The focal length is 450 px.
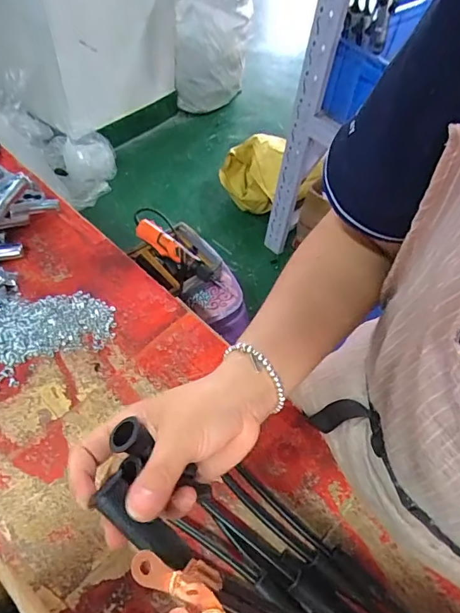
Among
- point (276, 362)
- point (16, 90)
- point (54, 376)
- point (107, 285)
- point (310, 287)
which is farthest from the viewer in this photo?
point (16, 90)

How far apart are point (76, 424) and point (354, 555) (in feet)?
1.17

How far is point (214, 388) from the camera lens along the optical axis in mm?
292

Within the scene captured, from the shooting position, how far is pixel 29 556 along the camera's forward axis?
446 mm

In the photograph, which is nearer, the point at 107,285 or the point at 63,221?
the point at 107,285

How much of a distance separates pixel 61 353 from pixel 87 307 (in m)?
0.08

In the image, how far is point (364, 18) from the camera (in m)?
1.28

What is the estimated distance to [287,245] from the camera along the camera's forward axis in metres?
1.94

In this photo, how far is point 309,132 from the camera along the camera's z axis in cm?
149.7

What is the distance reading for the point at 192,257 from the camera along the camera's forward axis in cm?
108.3

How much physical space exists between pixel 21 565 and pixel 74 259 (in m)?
0.45

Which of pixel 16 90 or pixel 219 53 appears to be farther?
pixel 219 53

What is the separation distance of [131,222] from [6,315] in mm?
1482

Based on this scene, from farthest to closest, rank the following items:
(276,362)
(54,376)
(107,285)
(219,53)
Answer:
(219,53) > (107,285) > (54,376) > (276,362)

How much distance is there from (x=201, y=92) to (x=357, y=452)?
2399 mm

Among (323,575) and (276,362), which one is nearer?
(276,362)

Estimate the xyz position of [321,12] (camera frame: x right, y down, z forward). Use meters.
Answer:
(0.227, -0.747, 1.242)

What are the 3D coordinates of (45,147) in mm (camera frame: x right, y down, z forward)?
(-827, -703, 1996)

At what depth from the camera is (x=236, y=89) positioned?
272.0 cm

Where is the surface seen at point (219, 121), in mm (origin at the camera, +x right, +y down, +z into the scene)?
(-71, -1029, 2621)

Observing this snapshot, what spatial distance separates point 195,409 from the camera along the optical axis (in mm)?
277

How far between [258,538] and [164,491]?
0.30 meters

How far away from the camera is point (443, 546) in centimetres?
36.6
